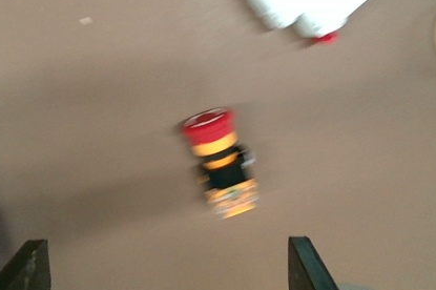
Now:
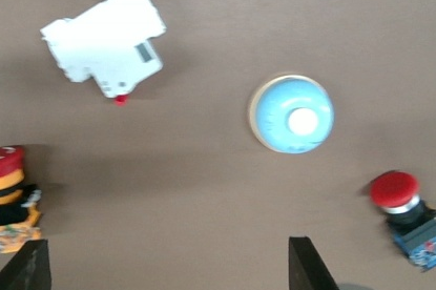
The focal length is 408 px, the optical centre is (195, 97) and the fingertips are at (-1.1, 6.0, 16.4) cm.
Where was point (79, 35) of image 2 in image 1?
out of view
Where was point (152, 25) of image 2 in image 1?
out of view
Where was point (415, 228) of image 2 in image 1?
out of view
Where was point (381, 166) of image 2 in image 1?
out of view
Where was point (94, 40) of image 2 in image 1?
out of view
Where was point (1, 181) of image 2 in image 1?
[216, 144]
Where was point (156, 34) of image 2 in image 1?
out of view
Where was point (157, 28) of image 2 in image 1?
out of view
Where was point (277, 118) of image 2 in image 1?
out of view
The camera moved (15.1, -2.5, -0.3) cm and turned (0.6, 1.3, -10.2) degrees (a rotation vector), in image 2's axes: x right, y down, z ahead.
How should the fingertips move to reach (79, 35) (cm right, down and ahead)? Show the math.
In image 1: out of view, so can't triangulate
Estimated depth ≈ 28.3 cm
Right of the camera = (x − centre x) × depth / focal length = (79 − 195) × 28.3 / 408 = -8.0 cm
Down from the camera = (y − centre y) × depth / focal length = (35 − 97) × 28.3 / 408 = -4.3 cm
From the fingertips = (right, down, depth) − fingertips = (-8.0, -4.3, 28.3) − (-1.1, 6.0, 16.4) = (-6.9, -10.3, 11.9) cm
If I closed now, would that point be between the fingertips? no
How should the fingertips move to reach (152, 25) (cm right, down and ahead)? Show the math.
In image 1: out of view, so can't triangulate
Estimated depth ≈ 28.5 cm
Right of the camera = (x − centre x) × depth / focal length = (152 − 195) × 28.5 / 408 = -3.0 cm
Down from the camera = (y − centre y) × depth / focal length = (25 − 97) × 28.5 / 408 = -5.0 cm
From the fingertips = (right, down, depth) − fingertips = (-3.0, -5.0, 28.5) − (-1.1, 6.0, 16.4) = (-1.9, -11.0, 12.1) cm
If I closed now, would that point be between the fingertips? no
